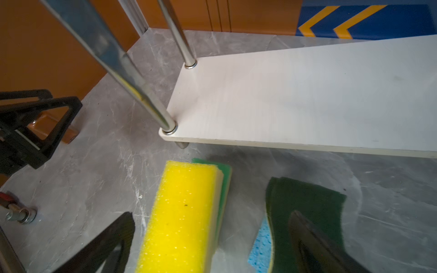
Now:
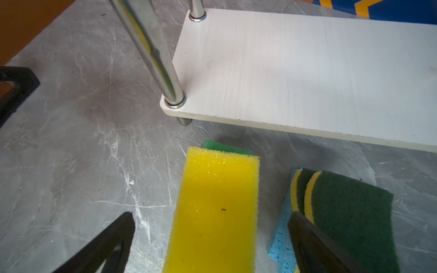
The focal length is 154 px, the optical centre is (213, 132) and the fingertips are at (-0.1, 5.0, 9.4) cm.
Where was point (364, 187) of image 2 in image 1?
[316, 189]
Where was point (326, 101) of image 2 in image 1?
[291, 118]
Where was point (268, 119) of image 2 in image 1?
[239, 137]
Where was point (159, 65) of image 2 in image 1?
[151, 105]
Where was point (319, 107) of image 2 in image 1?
[284, 123]
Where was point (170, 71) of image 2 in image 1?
[160, 108]
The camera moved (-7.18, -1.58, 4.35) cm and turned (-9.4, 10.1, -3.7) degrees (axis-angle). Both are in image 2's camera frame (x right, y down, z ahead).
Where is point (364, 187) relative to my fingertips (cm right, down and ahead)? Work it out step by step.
Match in image 1: (316, 189)
Lens distortion: small
Without the rotation = (316, 189) rotated by (9.4, -10.1, 3.7) degrees = (274, 163)
Disparity in x = 274 - 364 = -90 px
Pixels from centre = 274 - 213 = 61 px
Depth = (focal length * move right - pixels from centre * move ahead) / disparity = (154 * (-7.18) - 61 * 4.35) / (-90) = (-1105.72 - 265.35) / (-90) = -1371.07 / (-90) = 15.2 cm
Right of the camera ~ 15.0 cm
Down from the camera ~ 5.1 cm
Offset = (right, down, depth) - fingertips = (15.0, 5.1, 15.2) - (-0.1, 5.0, 9.4) = (15.1, 0.1, 5.8) cm
Between the fingers? no
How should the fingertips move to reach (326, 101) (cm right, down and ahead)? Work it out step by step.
Match in image 1: (291, 118)
Lens distortion: small
Without the rotation = (291, 118) rotated by (9.4, -10.1, 3.7) degrees = (262, 98)
Disparity in x = 262 - 326 = -64 px
Pixels from centre = 262 - 213 = 49 px
Depth = (focal length * move right - pixels from centre * move ahead) / disparity = (154 * (-7.18) - 49 * 4.35) / (-64) = (-1105.72 - 213.15) / (-64) = -1318.87 / (-64) = 20.6 cm
Right of the camera ~ 15.2 cm
Down from the camera ~ -3.9 cm
Offset = (right, down, depth) - fingertips = (15.2, -3.9, 20.6) - (-0.1, 5.0, 9.4) = (15.3, -8.9, 11.2) cm
Between the fingers? no
